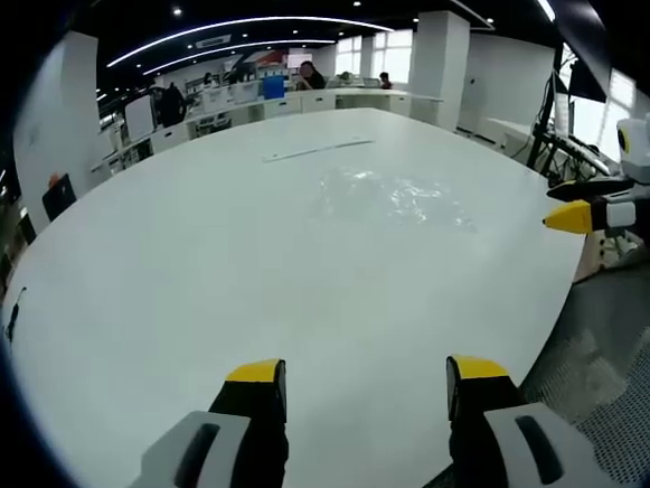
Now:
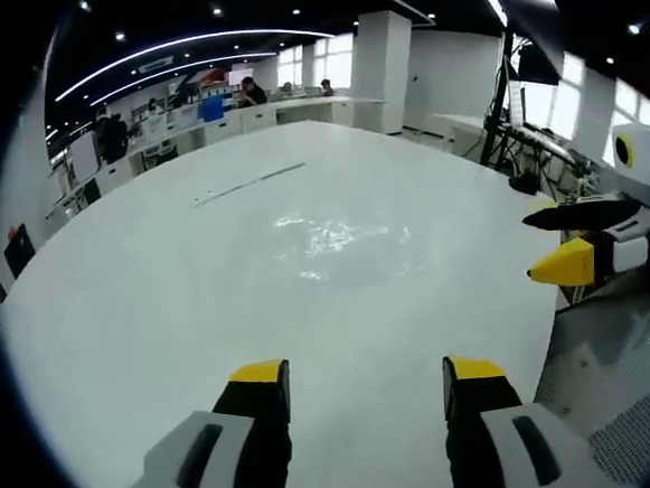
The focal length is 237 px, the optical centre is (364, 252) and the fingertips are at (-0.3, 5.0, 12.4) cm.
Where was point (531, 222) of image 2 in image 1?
[553, 195]
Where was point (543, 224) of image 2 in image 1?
[561, 196]
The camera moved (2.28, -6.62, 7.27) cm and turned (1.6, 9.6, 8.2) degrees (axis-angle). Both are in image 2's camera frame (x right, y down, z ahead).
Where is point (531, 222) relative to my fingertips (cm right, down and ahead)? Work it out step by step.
Match in image 1: (553, 195)
Lens distortion: too large to triangulate
Depth: about 20.7 cm
Right of the camera: about 18.2 cm
Down from the camera: about -3.3 cm
From the fingertips = (right, down, depth) - fingertips = (18.2, -3.3, 20.7) - (-0.3, 5.0, 12.4) = (18.5, -8.3, 8.3) cm
Is that point where the fingertips would close? no
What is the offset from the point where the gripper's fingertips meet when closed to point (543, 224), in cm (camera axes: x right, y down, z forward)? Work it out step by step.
Match in image 1: (561, 196)
Lens distortion: too large to triangulate
Depth: about 19.5 cm
Right of the camera: about 18.9 cm
Down from the camera: about -3.0 cm
From the fingertips = (right, down, depth) - fingertips = (18.9, -3.0, 19.5) - (-0.3, 5.0, 12.4) = (19.2, -8.0, 7.1) cm
Is that point where the fingertips would close? no
